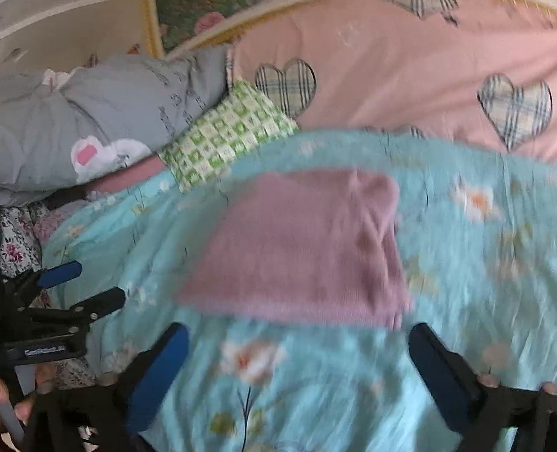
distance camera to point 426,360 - 7.9 centimeters.
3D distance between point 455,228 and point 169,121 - 68.7 centimeters.
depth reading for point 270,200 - 34.5 centimeters.
